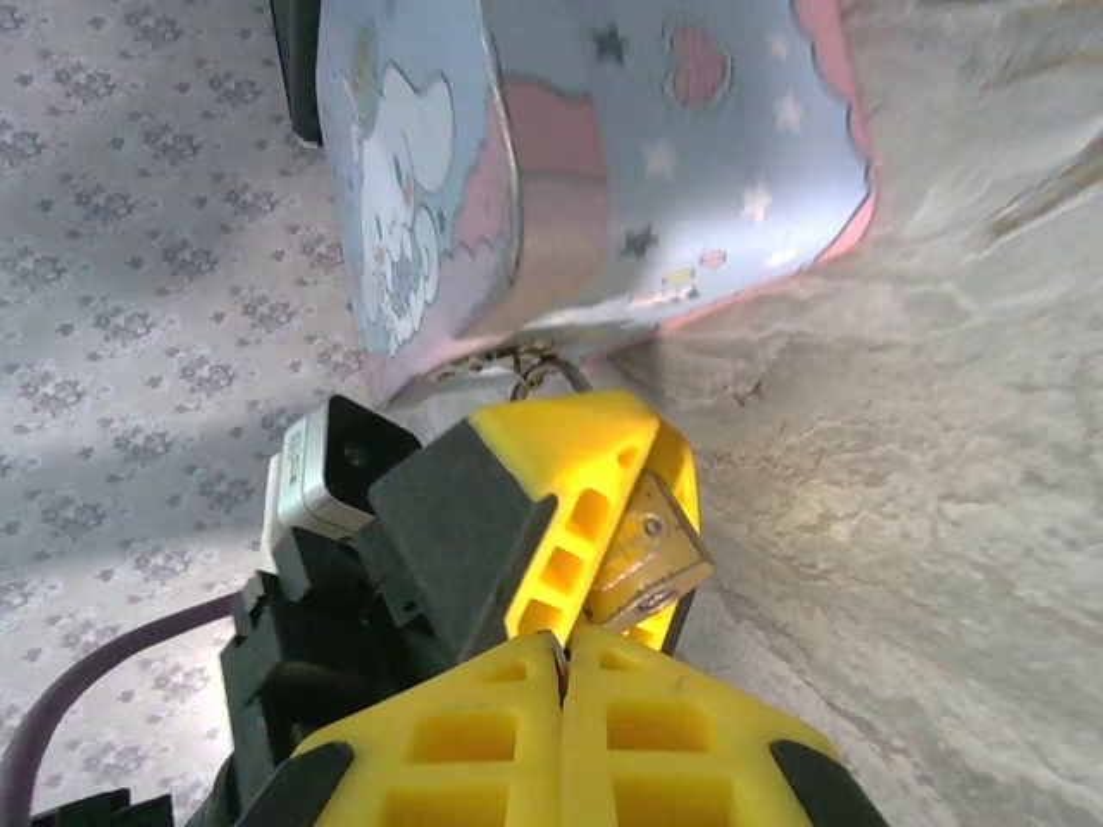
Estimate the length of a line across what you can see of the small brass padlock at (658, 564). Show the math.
Physical size ≈ 2.0 cm
Edge pixels: (610, 542), (699, 582)
Size in pixels = √((699 - 610)² + (582 - 542)²) = 98 px
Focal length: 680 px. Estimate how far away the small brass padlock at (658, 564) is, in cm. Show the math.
Depth = focal length × physical size / size in pixels = 680 × 2.0 / 98 = 13.9 cm
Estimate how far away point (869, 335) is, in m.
0.132
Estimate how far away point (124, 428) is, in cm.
63.6
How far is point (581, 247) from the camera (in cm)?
10.3
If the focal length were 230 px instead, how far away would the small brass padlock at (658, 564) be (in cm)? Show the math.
Depth = focal length × physical size / size in pixels = 230 × 2.0 / 98 = 4.7 cm
